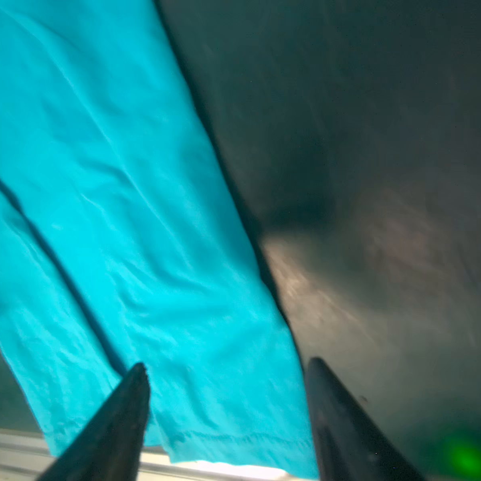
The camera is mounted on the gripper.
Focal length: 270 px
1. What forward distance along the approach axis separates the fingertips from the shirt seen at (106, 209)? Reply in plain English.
Measured along the approach axis, the fingertips are short of the shirt seen at (106, 209) by 8.4 centimetres.
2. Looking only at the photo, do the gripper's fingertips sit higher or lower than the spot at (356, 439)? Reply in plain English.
The gripper's fingertips are higher in the photo.
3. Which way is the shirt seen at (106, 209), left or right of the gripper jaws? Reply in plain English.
With the gripper as reference, the shirt seen at (106, 209) sits to the left.
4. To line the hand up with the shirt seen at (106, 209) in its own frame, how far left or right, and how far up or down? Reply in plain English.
To line the gripper up with the shirt seen at (106, 209) in its own frame, it should move 6.4 centimetres left and 2.6 centimetres up.
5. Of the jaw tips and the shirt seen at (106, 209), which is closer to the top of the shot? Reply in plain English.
The shirt seen at (106, 209) is closer to the top edge than the jaw tips.
